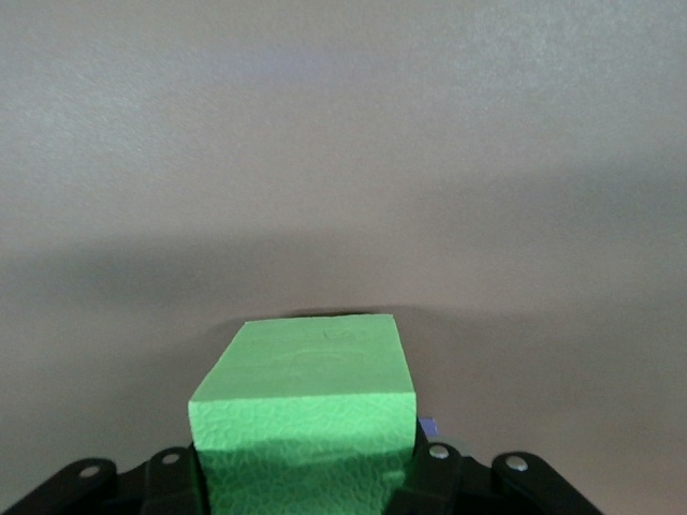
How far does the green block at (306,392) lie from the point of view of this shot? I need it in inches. 4.4
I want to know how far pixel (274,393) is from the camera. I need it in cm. 11.3
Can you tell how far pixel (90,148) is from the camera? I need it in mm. 174
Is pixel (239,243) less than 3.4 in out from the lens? no
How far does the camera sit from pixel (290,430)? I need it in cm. 11.1
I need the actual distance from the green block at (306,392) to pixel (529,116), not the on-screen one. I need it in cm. 13.7
